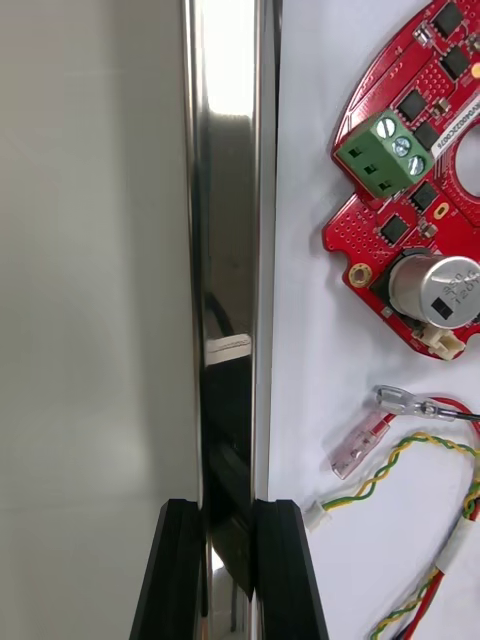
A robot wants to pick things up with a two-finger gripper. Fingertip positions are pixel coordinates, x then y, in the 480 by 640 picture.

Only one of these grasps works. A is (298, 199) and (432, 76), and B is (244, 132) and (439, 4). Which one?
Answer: A

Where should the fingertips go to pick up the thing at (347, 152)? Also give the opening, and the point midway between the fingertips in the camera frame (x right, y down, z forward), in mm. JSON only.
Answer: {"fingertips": [[329, 202], [426, 109]], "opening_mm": 37, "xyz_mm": [41, -46, 110]}

